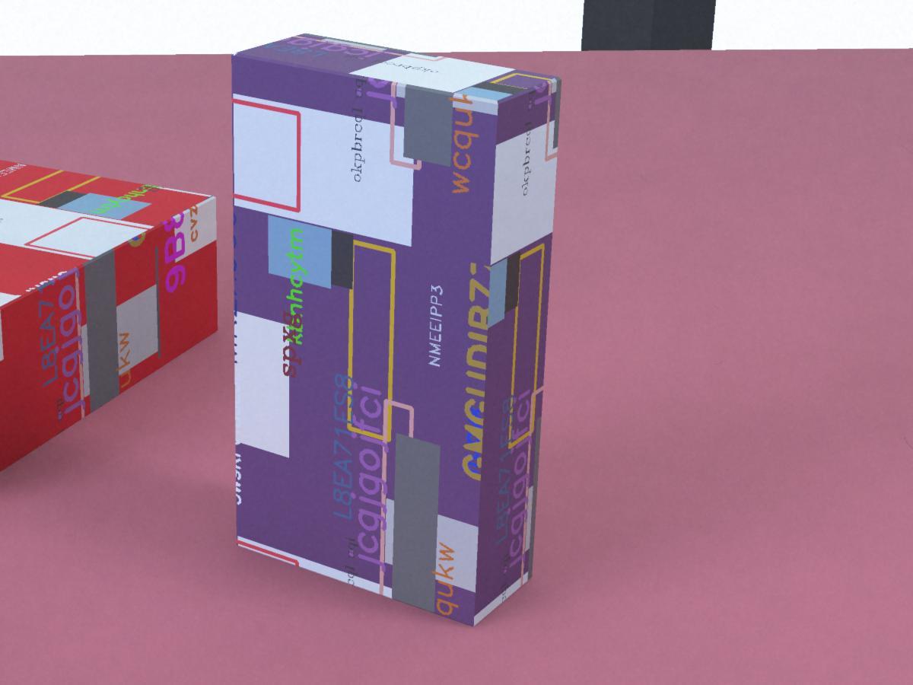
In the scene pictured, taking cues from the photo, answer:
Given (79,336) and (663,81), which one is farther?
(663,81)

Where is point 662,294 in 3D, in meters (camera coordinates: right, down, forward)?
(0.098, -0.023, 0.846)

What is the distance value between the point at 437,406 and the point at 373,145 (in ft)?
0.266

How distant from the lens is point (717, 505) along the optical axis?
2.113 ft

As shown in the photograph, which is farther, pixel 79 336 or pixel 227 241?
pixel 227 241

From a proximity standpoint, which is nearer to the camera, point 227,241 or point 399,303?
point 399,303

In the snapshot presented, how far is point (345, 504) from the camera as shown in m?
0.571

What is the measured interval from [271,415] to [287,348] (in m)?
0.026

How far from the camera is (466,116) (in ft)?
1.650

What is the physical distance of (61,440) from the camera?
0.675m

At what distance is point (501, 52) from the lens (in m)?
1.311

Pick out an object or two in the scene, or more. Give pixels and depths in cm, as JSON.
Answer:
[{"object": "box", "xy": [391, 315], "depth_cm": 53.8}]

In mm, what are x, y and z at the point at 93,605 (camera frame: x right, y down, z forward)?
(-115, 83, 564)

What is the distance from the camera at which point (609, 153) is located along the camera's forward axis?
107.1 centimetres

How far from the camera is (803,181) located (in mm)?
1031

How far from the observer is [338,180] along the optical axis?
1.750ft

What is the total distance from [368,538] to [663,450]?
0.522 ft

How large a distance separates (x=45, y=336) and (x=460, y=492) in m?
0.196
